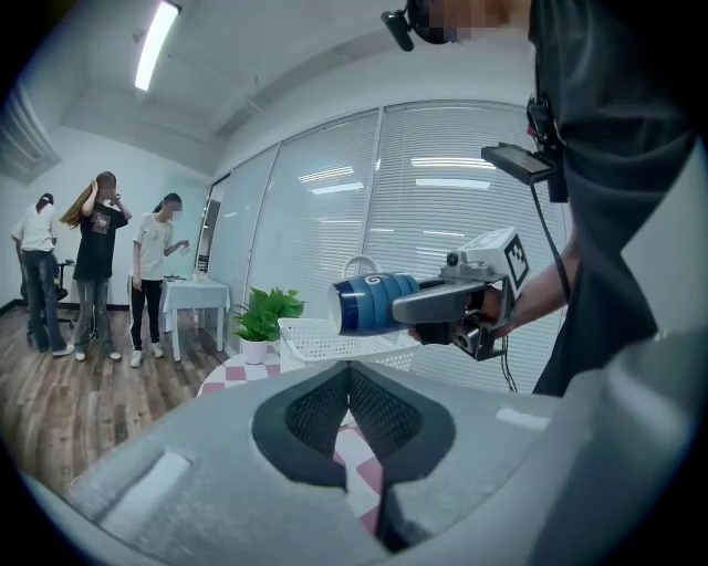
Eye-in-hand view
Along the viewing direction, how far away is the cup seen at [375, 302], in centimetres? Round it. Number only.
16
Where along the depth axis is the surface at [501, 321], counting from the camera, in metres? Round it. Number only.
0.14
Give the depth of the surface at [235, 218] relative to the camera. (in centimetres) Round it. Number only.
167
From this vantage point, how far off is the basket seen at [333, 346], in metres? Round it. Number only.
0.56
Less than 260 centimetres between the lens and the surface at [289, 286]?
yes
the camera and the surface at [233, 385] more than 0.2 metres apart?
yes
